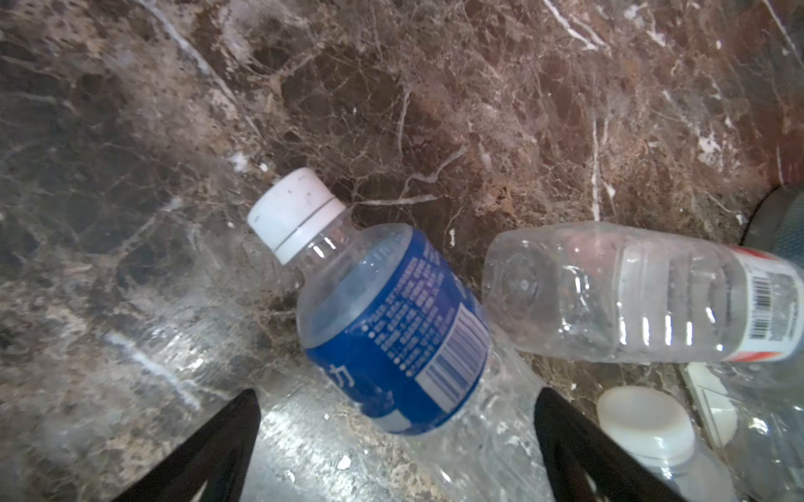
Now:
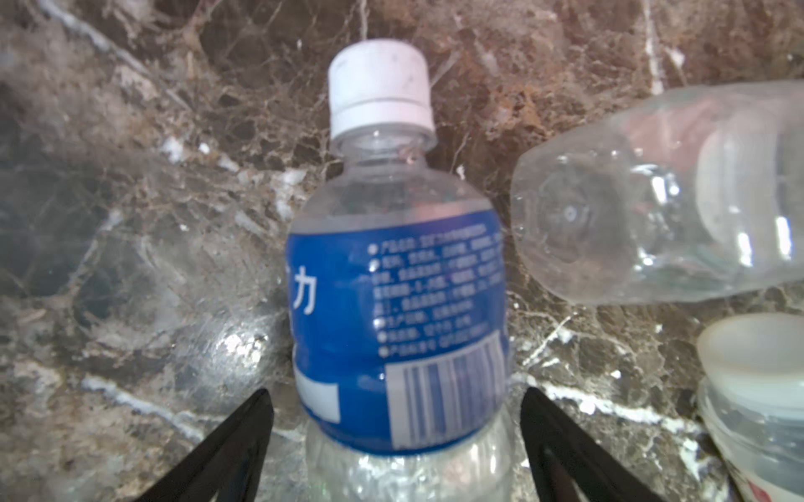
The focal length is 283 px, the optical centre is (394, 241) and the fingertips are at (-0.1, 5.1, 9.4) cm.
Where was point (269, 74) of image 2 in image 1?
[327, 126]
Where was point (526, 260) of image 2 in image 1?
[488, 311]
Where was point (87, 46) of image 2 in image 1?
[192, 67]
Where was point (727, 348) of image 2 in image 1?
[615, 408]
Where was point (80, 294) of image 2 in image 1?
[127, 259]
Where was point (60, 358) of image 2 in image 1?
[92, 310]
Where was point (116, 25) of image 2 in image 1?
[219, 58]
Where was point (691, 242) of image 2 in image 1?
[593, 321]
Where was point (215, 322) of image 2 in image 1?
[236, 308]
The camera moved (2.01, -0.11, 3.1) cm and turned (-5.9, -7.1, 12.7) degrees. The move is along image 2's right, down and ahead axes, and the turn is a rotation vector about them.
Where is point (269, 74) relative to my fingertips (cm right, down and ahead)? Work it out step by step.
Match in image 1: (327, 126)
Lens distortion: small
Corrected for the turn = (327, 126) rotated by (5.9, 7.1, -12.7) degrees = (334, 109)
Parallax in x = 334 - 269 = 65 px
Pixels from centre = 334 - 394 = -60 px
Depth = (focal length · move right - pixels from centre · move ahead) / parallax = (283 · 2.01 - (-60) · 3.1) / 65 = (568.83 - (-186)) / 65 = 754.83 / 65 = 11.6 cm
Right of the camera ≈ -5.1 cm
Down from the camera ≈ -6.4 cm
From the fingertips = (right, down, depth) - fingertips = (-5.1, -6.4, 11.6) - (-0.1, 5.1, 9.4) = (-5.0, -11.5, 2.2) cm
Would the fingertips close on that exact spot? no
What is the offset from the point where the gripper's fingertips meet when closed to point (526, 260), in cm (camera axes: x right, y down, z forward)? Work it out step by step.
Match in image 1: (488, 311)
Lens distortion: small
Corrected for the turn = (488, 311) rotated by (5.9, 7.1, -12.7) degrees = (537, 257)
Parallax in x = 537 - 526 = 11 px
Pixels from centre = 537 - 394 = 143 px
Depth = (focal length · move right - pixels from centre · move ahead) / parallax = (283 · 2.01 - 143 · 3.1) / 11 = (568.83 - 443.3) / 11 = 125.53 / 11 = 11.4 cm
Right of the camera = (x - centre x) · depth / focal length = (526 - 394) · 11.4 / 283 = 5.3 cm
Down from the camera = (y - centre y) · depth / focal length = (260 - 241) · 11.4 / 283 = 0.8 cm
From the fingertips = (right, down, depth) - fingertips = (5.3, 0.8, 11.4) - (-0.1, 5.1, 9.4) = (5.4, -4.3, 2.0) cm
Would the fingertips close on that exact spot? no
